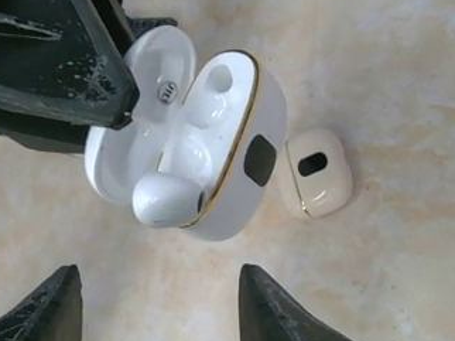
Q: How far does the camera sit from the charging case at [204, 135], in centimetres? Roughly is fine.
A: It's roughly 17 cm from the lens.
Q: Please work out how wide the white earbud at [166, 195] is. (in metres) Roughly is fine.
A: Close to 0.02 m.
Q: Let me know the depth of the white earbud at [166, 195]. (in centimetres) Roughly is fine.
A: 16 cm.
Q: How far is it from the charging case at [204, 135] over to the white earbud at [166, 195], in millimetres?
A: Straight line: 25 mm.
